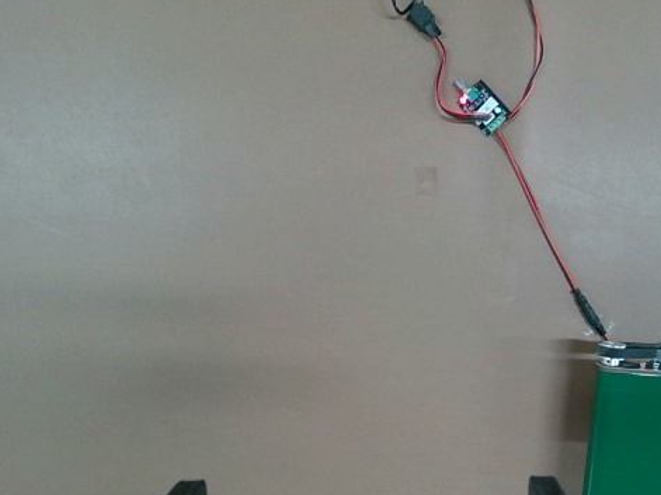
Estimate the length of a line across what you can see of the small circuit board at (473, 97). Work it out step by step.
Real span ≈ 6.5 cm
Opposite edges: (458, 80), (500, 125)
Apparent span = √((500 - 458)² + (125 - 80)²) = 62 px
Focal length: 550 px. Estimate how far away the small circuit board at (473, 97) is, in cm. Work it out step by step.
Depth = focal length · real span / apparent span = 550 · 6.5 / 62 = 57.7 cm
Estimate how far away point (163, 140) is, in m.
0.57
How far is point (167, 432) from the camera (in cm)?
59.9
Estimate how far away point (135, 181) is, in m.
0.57
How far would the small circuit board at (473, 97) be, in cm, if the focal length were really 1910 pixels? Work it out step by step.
Depth = focal length · real span / apparent span = 1910 · 6.5 / 62 = 200.2 cm
